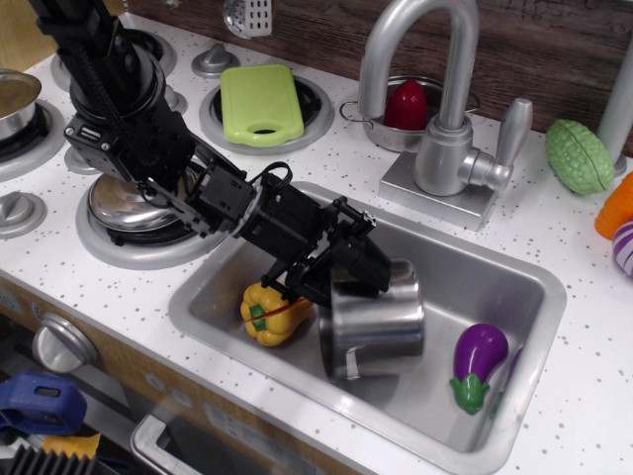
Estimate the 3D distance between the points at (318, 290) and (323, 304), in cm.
1.2
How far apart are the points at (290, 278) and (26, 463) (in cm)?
21.6
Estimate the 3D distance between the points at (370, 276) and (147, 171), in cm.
16.1
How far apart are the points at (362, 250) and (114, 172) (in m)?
0.166
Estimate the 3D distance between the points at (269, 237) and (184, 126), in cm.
9.2
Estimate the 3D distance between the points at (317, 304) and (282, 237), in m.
0.062
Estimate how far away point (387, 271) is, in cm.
42.3
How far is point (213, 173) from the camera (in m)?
0.387
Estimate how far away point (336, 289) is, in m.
0.440
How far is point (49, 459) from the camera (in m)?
0.257
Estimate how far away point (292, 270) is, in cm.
43.6
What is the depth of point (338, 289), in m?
0.441
